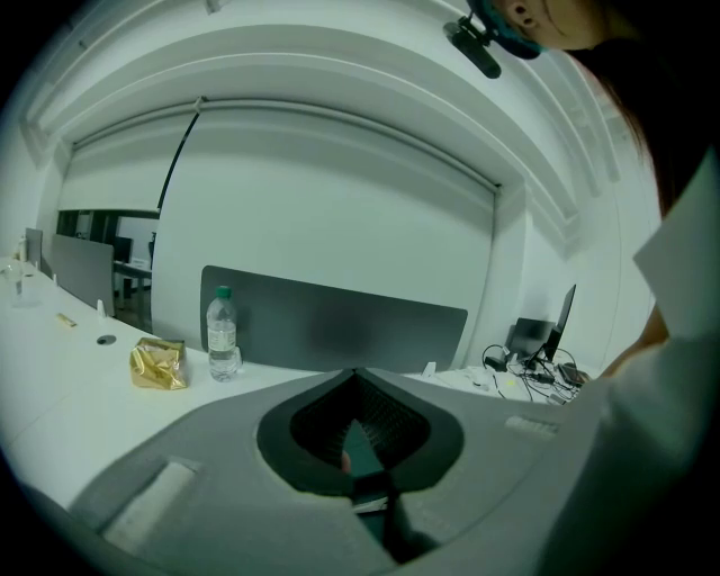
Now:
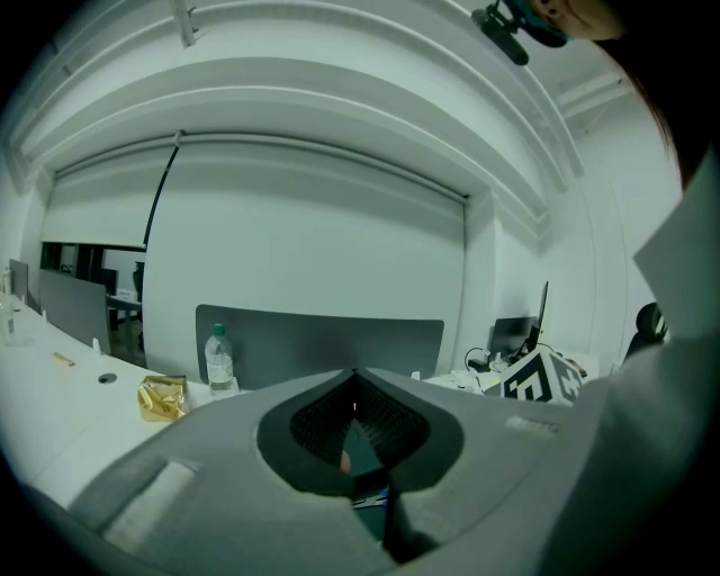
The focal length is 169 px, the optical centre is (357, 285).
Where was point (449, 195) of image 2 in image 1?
[481, 181]
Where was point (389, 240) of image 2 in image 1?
[415, 220]
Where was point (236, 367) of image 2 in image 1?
[240, 336]
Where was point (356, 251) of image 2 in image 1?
[379, 227]
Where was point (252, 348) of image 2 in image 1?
[259, 317]
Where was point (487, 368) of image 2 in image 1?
[504, 368]
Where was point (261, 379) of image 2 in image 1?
[266, 352]
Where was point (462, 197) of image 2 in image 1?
[494, 185]
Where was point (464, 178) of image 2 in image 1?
[497, 165]
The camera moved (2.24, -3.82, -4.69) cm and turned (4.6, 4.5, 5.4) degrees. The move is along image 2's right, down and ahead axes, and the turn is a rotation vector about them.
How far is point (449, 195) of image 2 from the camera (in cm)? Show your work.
Match in image 1: (481, 181)
Lens distortion: too large to triangulate
Depth by eye ≈ 94.6 cm
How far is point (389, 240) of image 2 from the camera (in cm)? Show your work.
Match in image 1: (415, 220)
Lens distortion: small
With the camera's turn undone = (415, 220) rotated by (-4.6, -4.5, -5.4) degrees = (394, 232)
Disparity in y = 232 − 240 = -8 px, too small to triangulate
Depth by eye ≈ 83.3 cm
